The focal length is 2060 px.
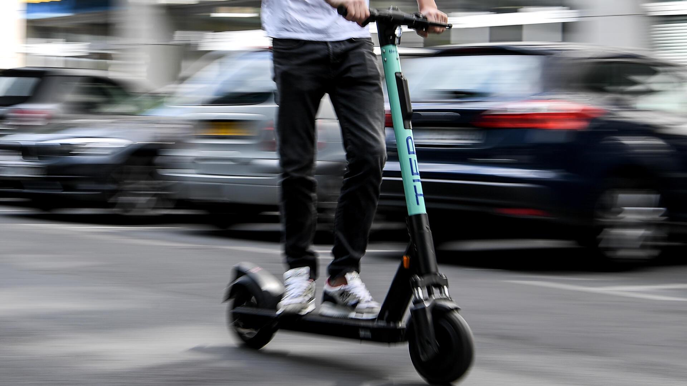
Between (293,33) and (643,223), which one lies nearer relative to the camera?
(293,33)

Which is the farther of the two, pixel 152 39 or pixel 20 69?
pixel 152 39

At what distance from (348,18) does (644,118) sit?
6.92m

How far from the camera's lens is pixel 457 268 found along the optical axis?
1316 cm

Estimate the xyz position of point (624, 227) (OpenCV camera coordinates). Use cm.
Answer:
(179, 22, 1314)

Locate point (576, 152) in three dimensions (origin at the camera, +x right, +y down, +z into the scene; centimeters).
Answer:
(142, -25, 1255)

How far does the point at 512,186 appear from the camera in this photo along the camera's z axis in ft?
41.5

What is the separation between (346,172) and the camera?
7359 millimetres

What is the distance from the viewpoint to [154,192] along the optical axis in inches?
768

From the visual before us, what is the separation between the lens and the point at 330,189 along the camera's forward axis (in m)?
15.5

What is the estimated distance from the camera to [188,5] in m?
46.5

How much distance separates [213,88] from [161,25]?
1220 inches

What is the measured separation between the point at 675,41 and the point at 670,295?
16611 millimetres

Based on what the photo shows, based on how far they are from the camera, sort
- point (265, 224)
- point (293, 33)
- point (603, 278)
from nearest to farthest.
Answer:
point (293, 33)
point (603, 278)
point (265, 224)

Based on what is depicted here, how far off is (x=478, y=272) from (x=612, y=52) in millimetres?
1964

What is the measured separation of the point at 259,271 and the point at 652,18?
20.6 m

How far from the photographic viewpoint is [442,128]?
13406 mm

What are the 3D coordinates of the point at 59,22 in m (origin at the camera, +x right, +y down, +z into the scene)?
(-7.72, -4.64, 56.22)

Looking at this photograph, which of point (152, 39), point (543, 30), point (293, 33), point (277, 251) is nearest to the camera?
point (293, 33)

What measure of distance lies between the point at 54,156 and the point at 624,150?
8411mm

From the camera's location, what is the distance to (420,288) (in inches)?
262

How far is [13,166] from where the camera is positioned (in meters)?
20.6

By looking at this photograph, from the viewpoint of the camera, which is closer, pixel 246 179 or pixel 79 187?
pixel 246 179
